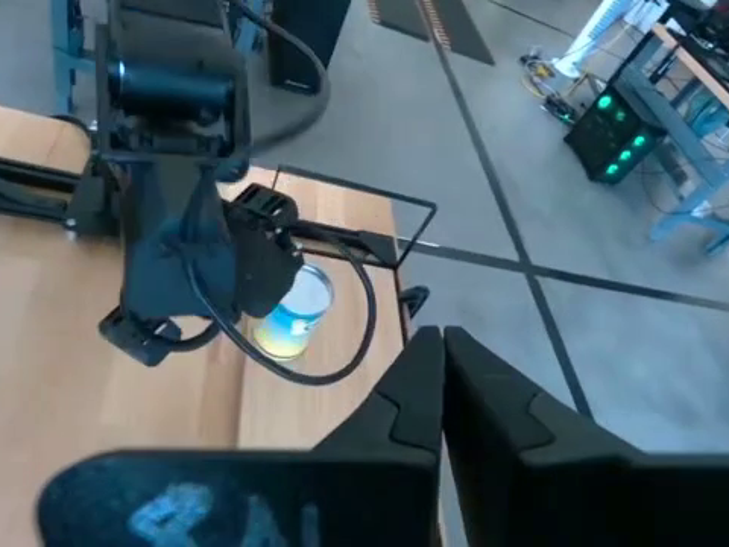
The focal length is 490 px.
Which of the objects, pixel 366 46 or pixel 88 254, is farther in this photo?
pixel 366 46

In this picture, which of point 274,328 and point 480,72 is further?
point 480,72

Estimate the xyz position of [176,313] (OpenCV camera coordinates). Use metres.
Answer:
(-0.109, 0.023, 0.292)

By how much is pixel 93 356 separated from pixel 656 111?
3660mm

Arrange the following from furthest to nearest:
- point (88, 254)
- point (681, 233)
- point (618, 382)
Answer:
point (681, 233) > point (618, 382) > point (88, 254)

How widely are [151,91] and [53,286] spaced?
400 mm

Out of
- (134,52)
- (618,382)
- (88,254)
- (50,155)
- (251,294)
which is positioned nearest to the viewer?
(134,52)

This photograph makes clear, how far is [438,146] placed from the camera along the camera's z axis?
2860 mm

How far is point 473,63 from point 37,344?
3964 mm

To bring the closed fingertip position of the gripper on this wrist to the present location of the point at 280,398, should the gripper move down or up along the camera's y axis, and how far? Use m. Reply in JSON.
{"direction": "down", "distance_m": 0.117}

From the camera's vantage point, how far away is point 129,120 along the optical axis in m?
0.28

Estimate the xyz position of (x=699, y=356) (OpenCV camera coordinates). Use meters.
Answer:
(1.749, 0.432, 2.473)

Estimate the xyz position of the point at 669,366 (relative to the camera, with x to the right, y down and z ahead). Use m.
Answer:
(1.487, 0.456, 2.322)

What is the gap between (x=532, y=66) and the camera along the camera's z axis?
4286mm

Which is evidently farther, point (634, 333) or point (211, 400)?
point (634, 333)

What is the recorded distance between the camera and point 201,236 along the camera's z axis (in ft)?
0.88

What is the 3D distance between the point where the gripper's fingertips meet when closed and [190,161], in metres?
0.22

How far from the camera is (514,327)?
6.903 feet

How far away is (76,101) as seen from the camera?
194.2 centimetres

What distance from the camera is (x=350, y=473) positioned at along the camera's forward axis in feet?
0.11

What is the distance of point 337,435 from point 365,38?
371.8cm

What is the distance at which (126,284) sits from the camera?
0.27 metres

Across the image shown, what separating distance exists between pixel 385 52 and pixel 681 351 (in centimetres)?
261.3

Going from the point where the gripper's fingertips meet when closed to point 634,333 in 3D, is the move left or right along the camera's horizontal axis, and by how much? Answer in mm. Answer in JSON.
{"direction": "right", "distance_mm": 1335}

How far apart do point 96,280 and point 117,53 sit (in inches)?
16.01

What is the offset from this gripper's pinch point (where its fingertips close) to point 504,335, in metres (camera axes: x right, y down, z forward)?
(0.578, 0.241, 1.941)

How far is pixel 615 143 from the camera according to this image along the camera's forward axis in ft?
10.56
